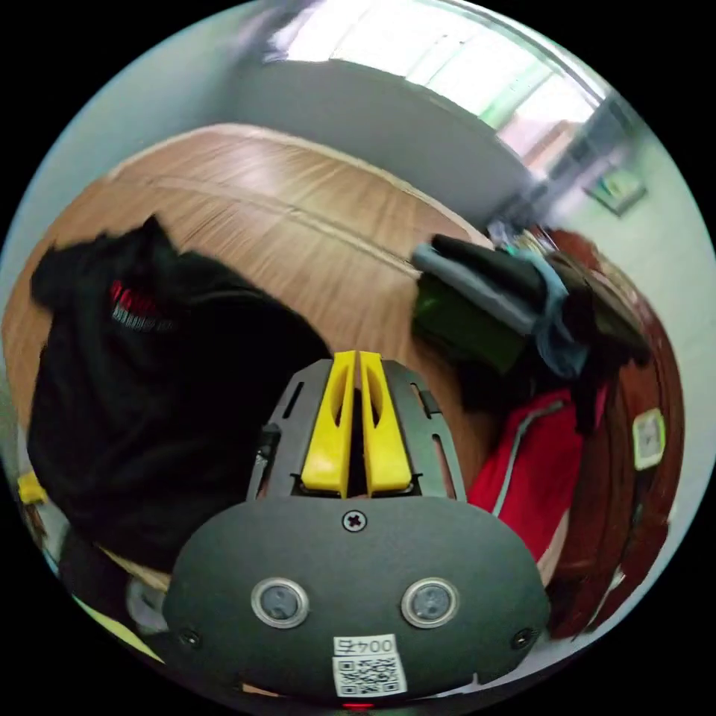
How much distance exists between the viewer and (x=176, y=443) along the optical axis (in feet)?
0.729

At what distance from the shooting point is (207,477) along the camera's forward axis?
0.754ft
